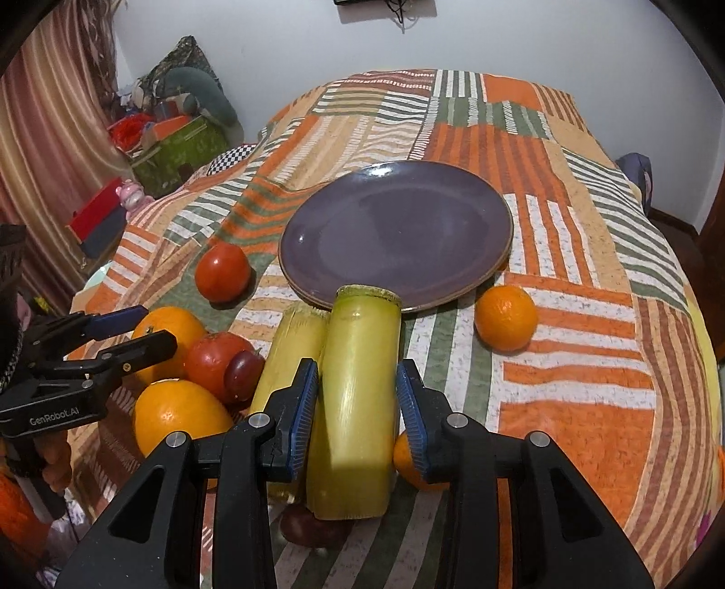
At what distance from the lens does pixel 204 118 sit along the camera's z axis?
1.139 m

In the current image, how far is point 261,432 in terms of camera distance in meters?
0.069

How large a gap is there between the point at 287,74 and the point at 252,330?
1.426 metres

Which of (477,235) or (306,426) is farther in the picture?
(477,235)

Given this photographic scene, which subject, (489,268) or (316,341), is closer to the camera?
(316,341)

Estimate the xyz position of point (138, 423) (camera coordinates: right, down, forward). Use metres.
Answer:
(-0.112, 0.064, 0.103)

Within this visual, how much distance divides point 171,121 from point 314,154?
129.3cm

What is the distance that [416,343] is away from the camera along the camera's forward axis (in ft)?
0.502

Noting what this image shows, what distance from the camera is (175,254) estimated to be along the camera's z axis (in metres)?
0.266

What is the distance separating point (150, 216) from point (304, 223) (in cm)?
27.3

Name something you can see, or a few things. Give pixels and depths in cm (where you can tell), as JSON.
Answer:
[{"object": "green box", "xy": [181, 150], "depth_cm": 107.9}, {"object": "purple plate", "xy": [394, 231], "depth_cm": 22.2}, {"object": "small tangerine", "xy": [505, 317], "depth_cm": 12.9}, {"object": "yellow-green cane stick", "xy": [358, 394], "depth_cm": 11.2}, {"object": "red box", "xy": [95, 222]}]

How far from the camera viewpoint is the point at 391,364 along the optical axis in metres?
0.124

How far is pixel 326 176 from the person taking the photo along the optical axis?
1.041ft

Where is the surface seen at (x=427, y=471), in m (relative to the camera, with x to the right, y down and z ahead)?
(0.019, 0.045, 0.063)

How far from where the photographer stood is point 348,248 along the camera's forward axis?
0.221 m

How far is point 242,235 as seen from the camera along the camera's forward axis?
0.950ft

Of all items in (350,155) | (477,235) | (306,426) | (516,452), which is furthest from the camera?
(350,155)

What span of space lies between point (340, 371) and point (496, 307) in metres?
0.086
